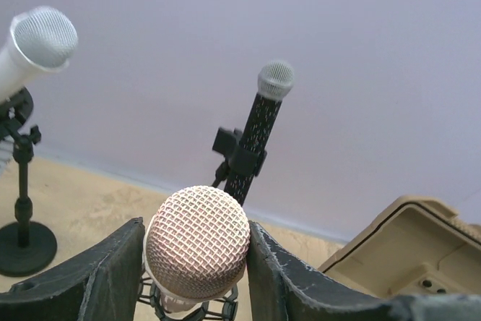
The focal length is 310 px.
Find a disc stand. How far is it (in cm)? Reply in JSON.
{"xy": [22, 246], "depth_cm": 54.5}
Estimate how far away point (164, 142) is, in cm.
71.8
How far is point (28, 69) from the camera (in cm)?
27.2
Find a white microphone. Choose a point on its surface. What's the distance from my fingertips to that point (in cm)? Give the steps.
Where the fingertips would meet: at (196, 226), depth ≈ 14.8 cm
White microphone: at (198, 230), depth ≈ 12.2 cm
Ahead = object depth - fingertip depth = 12.2 - 14.8 = -2.6 cm
Right of the fingertips ≈ 0.2 cm
Down from the fingertips ≈ -0.3 cm
Distance = √(ahead² + right² + down²) = √((-2.6)² + 0.2² + (-0.3)²) = 2.6 cm
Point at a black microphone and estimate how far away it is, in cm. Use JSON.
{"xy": [240, 145], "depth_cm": 46.9}
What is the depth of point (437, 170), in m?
0.777
